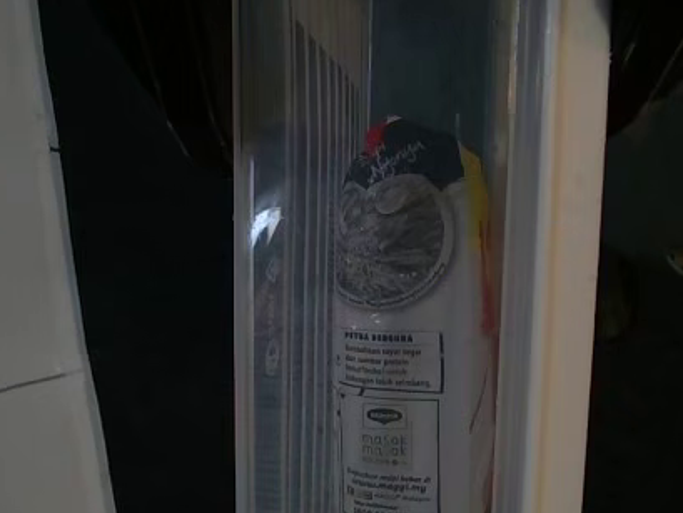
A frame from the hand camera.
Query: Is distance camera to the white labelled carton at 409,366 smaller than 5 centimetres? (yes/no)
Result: No
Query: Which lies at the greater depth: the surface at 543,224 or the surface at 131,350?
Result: surface at 131,350
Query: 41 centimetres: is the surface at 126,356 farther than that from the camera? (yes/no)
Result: Yes
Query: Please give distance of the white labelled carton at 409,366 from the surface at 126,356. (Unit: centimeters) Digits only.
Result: 62.9
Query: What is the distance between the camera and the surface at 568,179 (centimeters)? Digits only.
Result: 8.9
